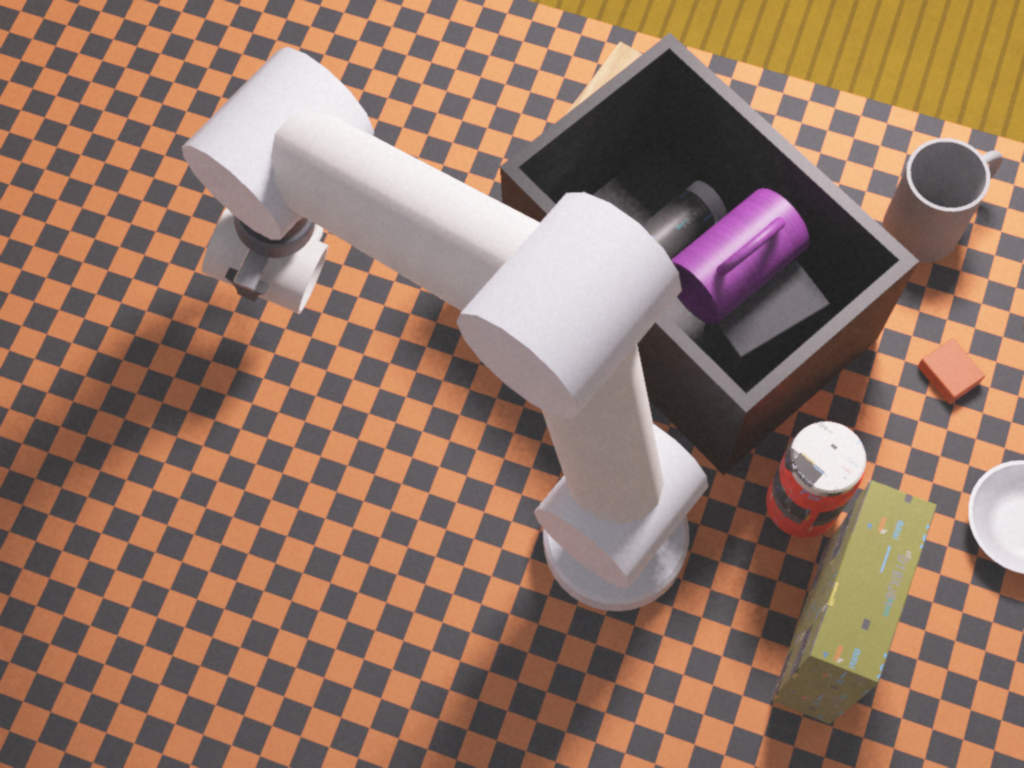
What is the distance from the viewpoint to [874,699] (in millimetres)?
1289

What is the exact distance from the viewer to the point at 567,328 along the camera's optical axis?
2.929 feet

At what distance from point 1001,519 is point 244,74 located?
33.48 inches

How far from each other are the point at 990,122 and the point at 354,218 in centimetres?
174.7

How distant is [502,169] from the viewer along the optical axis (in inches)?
50.69

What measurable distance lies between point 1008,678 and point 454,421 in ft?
1.76

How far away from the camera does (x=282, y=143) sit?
1069mm

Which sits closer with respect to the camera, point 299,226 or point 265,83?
point 265,83

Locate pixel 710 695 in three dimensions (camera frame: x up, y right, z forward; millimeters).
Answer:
(-268, 171, 1293)

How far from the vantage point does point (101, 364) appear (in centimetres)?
141.7

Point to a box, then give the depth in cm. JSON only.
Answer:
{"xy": [766, 326], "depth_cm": 130.7}

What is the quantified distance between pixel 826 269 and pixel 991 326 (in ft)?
0.57

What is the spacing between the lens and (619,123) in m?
1.38

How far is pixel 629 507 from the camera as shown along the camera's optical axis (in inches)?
45.06

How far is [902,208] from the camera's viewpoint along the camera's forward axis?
1377mm

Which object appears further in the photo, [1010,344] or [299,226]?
[1010,344]

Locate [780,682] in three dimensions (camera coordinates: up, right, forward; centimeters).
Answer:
(-25.0, 22.5, 126.0)
